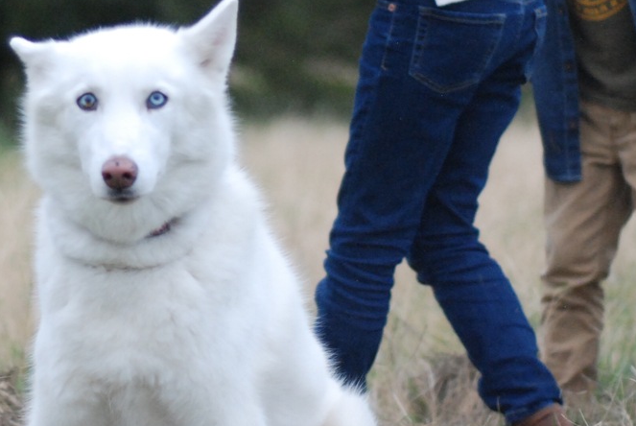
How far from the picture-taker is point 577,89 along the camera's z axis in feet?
13.3

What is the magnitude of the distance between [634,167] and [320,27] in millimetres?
12698

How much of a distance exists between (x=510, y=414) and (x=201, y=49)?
142 cm

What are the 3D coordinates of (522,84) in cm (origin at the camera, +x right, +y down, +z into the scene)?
(53, -34, 339)

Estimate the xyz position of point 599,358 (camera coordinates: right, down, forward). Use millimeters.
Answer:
(927, 479, 4401)

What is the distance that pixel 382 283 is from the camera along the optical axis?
3199 millimetres

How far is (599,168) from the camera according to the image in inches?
163

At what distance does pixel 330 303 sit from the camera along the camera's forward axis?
10.6ft

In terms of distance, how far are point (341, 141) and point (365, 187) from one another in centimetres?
673

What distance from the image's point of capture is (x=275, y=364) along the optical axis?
271 centimetres

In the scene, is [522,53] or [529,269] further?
[529,269]

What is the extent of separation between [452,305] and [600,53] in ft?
3.77

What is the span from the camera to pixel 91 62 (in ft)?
8.14

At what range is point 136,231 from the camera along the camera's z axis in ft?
8.44

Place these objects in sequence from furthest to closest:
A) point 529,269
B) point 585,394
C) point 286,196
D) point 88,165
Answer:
1. point 286,196
2. point 529,269
3. point 585,394
4. point 88,165

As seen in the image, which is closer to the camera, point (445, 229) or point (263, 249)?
point (263, 249)

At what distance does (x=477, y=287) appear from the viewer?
11.0ft

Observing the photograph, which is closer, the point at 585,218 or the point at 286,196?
the point at 585,218

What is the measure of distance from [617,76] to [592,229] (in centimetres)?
50

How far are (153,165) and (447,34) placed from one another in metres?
0.88

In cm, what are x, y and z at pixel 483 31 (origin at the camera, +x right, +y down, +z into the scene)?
(38, -42, 296)

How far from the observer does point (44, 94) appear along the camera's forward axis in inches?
99.7

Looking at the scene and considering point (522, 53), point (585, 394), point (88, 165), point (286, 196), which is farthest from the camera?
point (286, 196)
